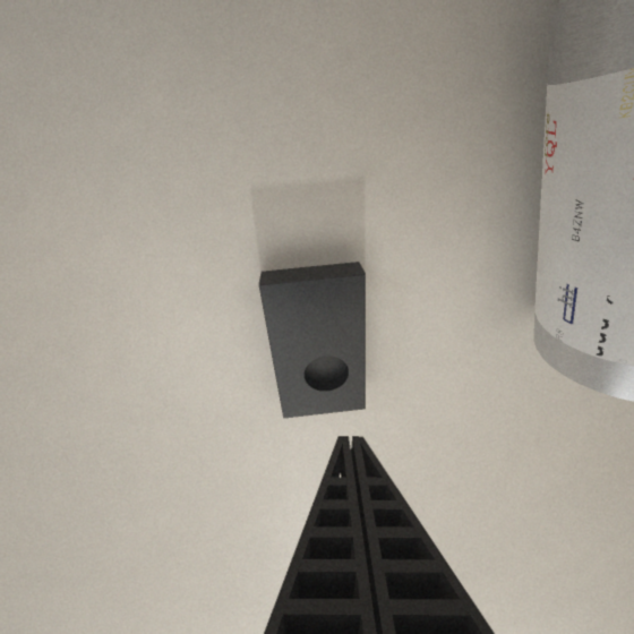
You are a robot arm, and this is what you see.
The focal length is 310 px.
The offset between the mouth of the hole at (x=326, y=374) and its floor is 0.007m.
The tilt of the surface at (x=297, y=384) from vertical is 90 degrees.
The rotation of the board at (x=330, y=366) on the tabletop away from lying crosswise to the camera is 86 degrees.
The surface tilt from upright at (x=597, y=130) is 15 degrees.
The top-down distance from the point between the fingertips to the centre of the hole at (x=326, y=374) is 0.012m.
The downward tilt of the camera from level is 60 degrees.
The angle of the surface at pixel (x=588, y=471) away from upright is 90 degrees.
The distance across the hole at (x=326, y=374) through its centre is 0.020m.
